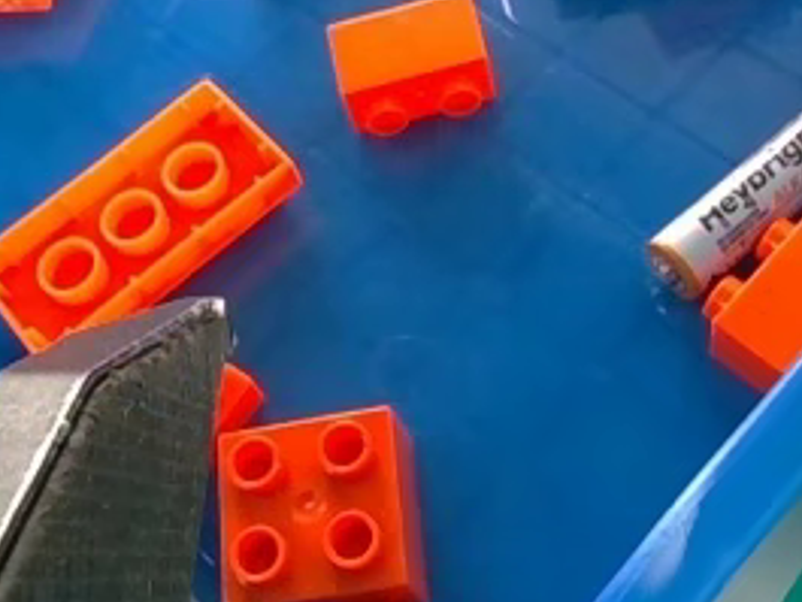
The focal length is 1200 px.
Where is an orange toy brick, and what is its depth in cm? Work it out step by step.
Location: (195, 176)
Edge pixels: (10, 322), (259, 130)
Apparent span = √((259 − 10)² + (322 − 130)²) = 314 px
Real span ≈ 5.9 cm
Depth = focal length × real span / apparent span = 1200 × 5.9 / 314 = 22.5 cm
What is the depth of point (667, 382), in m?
0.21
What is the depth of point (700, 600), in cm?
14.0
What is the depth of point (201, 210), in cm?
22.6
